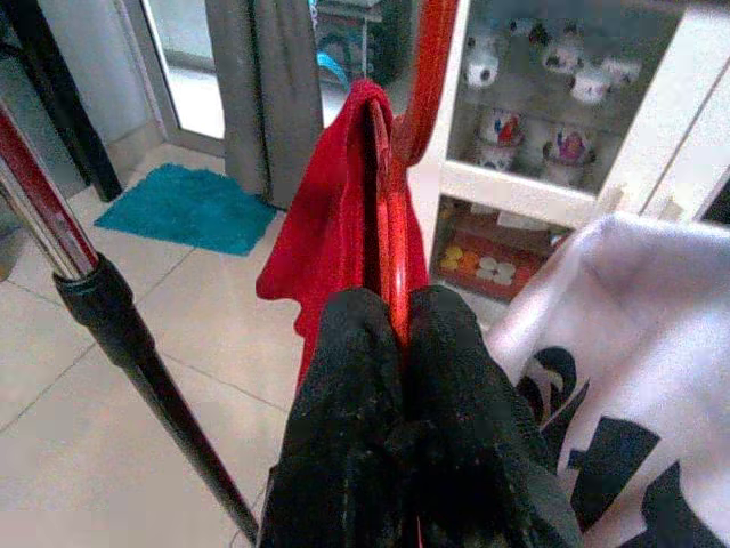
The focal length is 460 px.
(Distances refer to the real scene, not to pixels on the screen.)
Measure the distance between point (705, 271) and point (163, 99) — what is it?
161.5 cm

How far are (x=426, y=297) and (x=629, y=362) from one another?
0.17m

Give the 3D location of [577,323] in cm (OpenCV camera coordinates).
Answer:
(11.3, 2.9, 24.9)

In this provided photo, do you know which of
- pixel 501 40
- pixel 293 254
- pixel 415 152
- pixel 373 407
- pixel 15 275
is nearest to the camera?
pixel 373 407

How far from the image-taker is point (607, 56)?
2.039 feet

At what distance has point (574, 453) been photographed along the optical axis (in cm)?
24.9

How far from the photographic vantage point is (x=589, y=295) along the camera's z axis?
23.7 cm

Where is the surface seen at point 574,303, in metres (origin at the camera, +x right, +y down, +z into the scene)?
(0.112, 0.018, 0.249)

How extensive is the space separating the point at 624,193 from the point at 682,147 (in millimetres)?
87

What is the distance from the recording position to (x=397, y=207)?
103 millimetres

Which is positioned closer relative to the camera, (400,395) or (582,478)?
(400,395)

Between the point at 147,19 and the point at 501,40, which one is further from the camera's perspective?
the point at 147,19

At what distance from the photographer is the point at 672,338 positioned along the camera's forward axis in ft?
0.62

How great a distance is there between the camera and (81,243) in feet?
0.73

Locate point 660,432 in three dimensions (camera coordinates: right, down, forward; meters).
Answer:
(0.128, 0.070, 0.200)

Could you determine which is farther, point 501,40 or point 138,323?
point 501,40

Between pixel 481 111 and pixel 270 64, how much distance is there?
49.5cm

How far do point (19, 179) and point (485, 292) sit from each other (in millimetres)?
886

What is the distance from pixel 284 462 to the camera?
6.0 cm

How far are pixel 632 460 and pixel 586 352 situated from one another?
0.05 meters

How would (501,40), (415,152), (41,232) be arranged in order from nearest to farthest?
1. (415,152)
2. (41,232)
3. (501,40)

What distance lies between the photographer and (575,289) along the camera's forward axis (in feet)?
0.81

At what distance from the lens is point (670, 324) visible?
0.622ft
